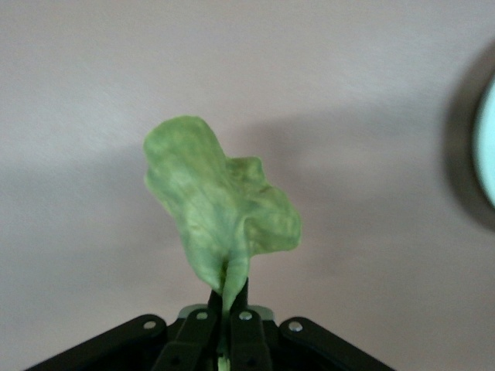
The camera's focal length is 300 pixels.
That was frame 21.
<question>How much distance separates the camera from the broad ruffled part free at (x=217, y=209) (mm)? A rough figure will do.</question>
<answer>127</answer>
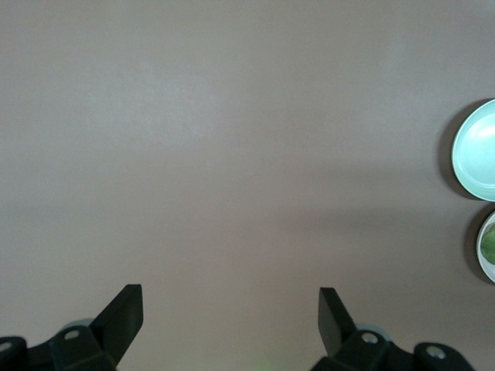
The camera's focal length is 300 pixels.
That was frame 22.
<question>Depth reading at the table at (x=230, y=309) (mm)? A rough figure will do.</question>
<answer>656</answer>
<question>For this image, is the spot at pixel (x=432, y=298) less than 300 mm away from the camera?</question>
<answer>No.</answer>
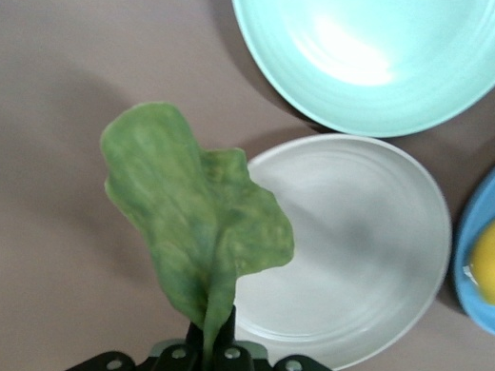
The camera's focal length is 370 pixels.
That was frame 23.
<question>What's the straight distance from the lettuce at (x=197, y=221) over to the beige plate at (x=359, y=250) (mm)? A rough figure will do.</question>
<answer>189</answer>
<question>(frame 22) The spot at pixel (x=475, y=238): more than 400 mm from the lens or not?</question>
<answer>Yes.</answer>
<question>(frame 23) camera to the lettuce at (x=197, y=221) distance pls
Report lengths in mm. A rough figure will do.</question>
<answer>127</answer>
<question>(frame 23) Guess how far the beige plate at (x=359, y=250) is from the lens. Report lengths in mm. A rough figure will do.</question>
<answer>282</answer>
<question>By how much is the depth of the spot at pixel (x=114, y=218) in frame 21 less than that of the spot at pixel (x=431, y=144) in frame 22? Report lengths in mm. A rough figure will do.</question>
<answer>315</answer>
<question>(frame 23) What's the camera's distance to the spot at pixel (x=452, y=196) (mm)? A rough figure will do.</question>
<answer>288</answer>
